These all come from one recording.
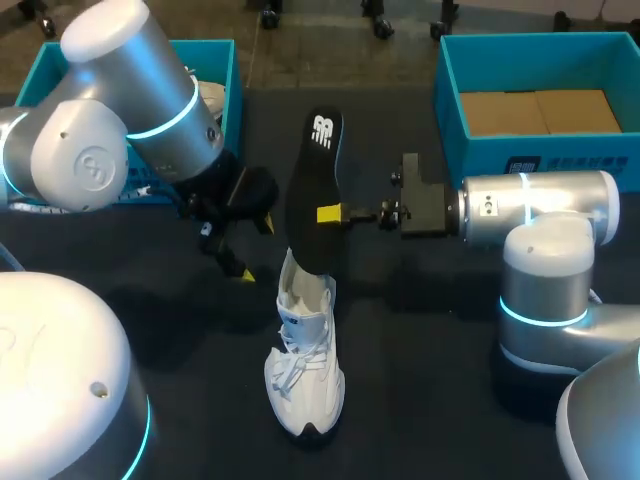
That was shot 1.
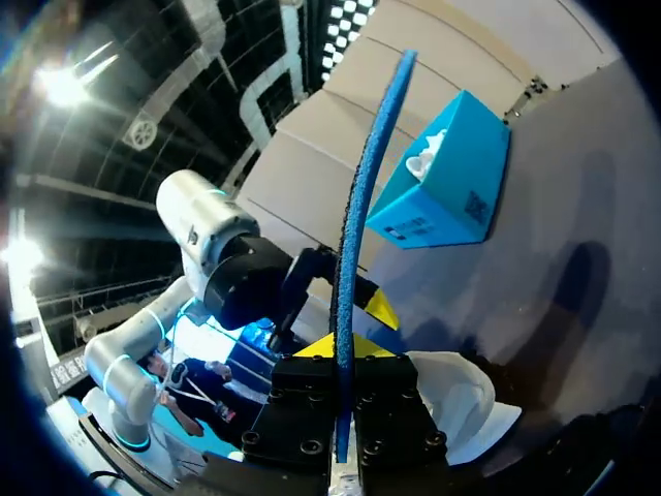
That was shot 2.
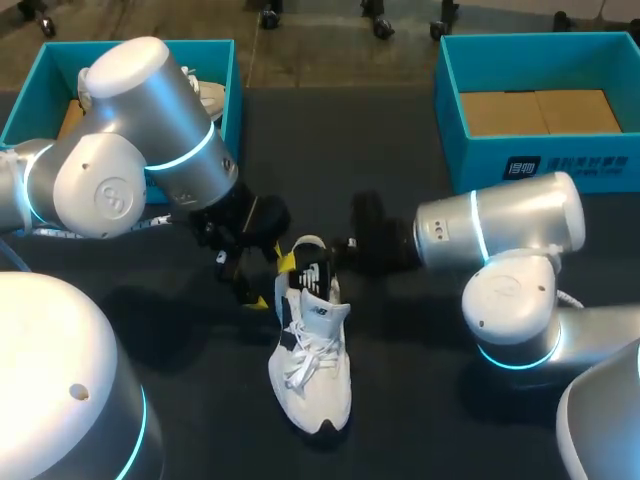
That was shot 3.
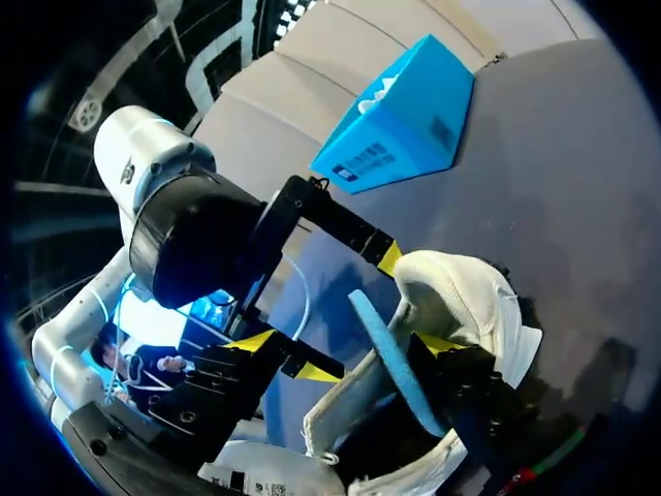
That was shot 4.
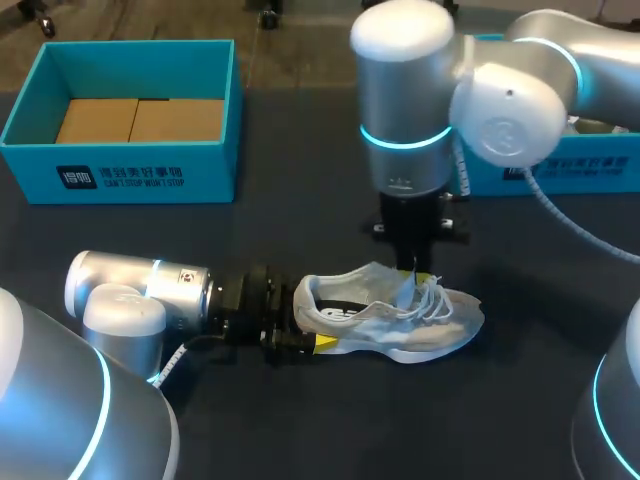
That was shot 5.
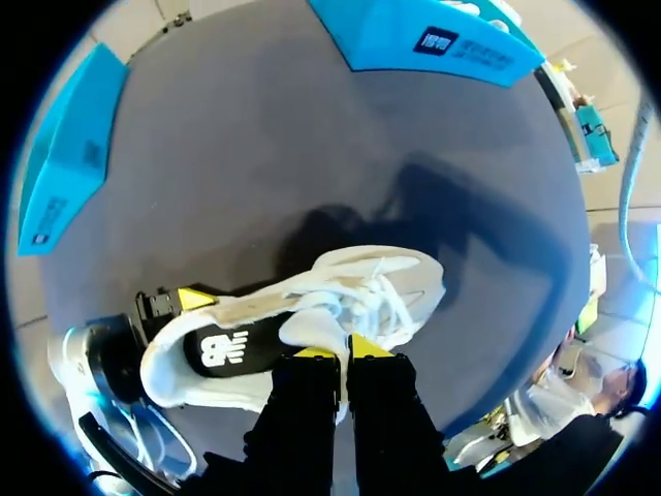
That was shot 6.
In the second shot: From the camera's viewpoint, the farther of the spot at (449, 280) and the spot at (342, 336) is the spot at (449, 280).
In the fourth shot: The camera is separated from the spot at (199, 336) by 140.3 cm.
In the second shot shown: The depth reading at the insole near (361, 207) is 7.9 cm.
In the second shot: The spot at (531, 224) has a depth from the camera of 20.9 cm.
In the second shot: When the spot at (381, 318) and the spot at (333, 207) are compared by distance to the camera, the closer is the spot at (381, 318).
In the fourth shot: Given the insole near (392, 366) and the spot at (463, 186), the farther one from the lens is the spot at (463, 186).
